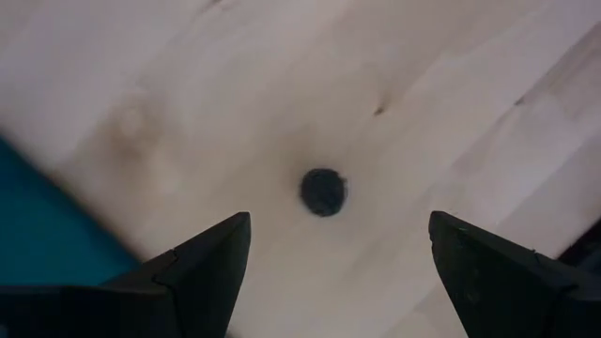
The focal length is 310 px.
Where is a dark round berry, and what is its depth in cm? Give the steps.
Pixel: (323, 191)
Edge pixels: (323, 168), (323, 217)
Span in the image = 217 - 168 = 49 px
Real span ≈ 2.4 cm
Depth = focal length × real span / span in the image = 310 × 2.4 / 49 = 15.2 cm
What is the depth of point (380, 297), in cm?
16.9
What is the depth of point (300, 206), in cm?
15.4
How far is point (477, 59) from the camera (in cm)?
15.1
